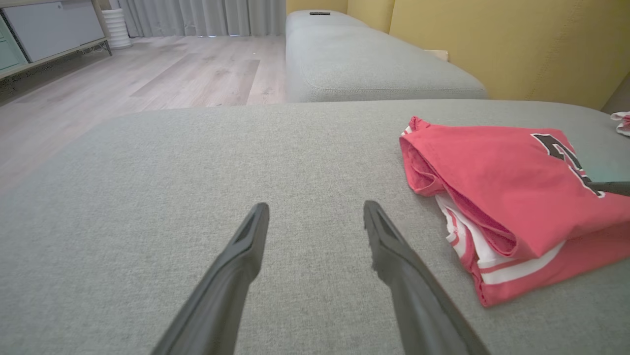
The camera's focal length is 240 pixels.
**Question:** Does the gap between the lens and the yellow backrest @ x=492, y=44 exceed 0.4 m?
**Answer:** Yes

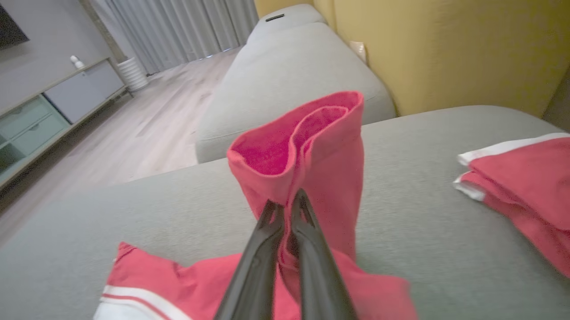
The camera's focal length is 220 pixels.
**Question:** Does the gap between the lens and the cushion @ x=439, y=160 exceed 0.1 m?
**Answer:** Yes

